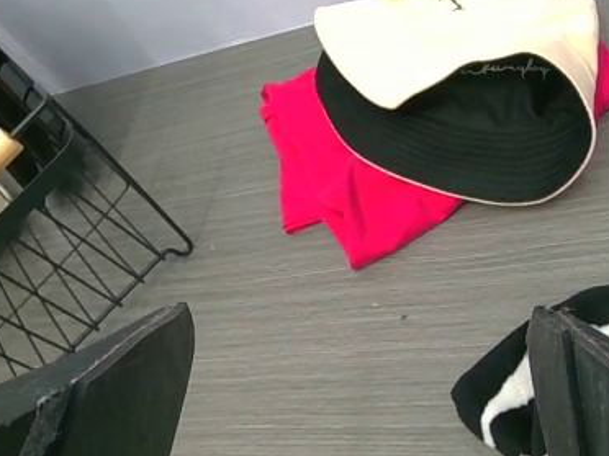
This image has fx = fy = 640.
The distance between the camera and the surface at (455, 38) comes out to 19.2 inches.
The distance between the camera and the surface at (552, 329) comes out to 5.4 inches.
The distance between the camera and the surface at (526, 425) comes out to 12.9 inches.
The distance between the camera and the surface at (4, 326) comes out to 24.9 inches.
